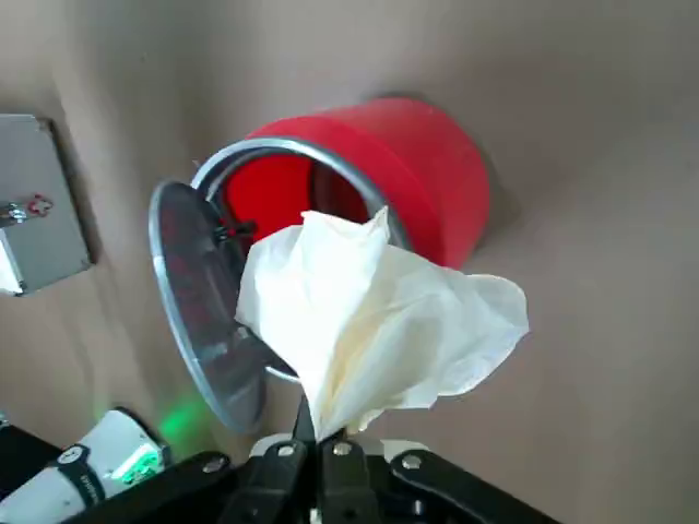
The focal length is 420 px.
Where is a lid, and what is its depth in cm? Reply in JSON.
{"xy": [198, 261], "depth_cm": 23.2}
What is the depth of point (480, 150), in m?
0.377
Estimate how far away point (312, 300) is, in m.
0.139
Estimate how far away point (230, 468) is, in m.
0.106
